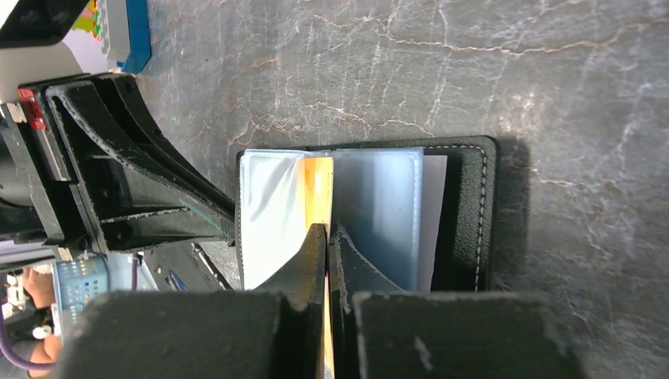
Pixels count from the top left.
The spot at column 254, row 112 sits 0.218 metres from the camera.
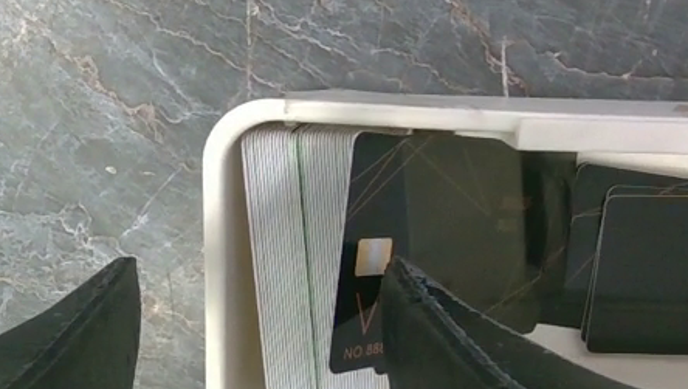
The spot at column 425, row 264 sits 0.177 metres from the camera.
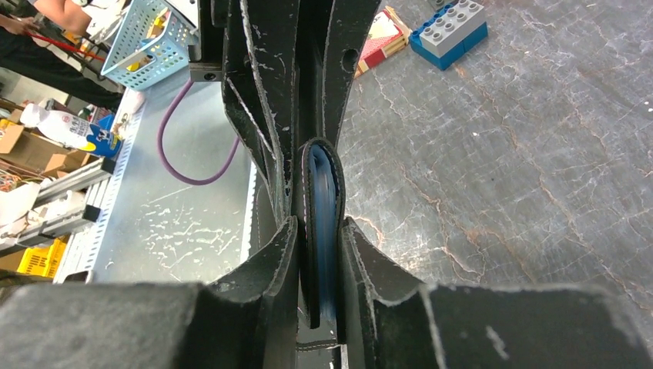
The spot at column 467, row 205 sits 0.310 metres from the camera.
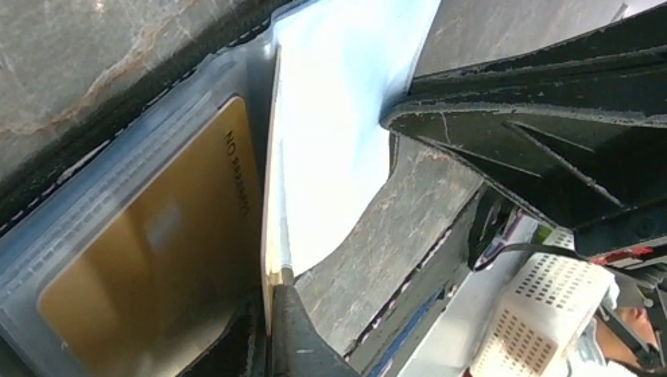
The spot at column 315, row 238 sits 0.183 metres from the camera.
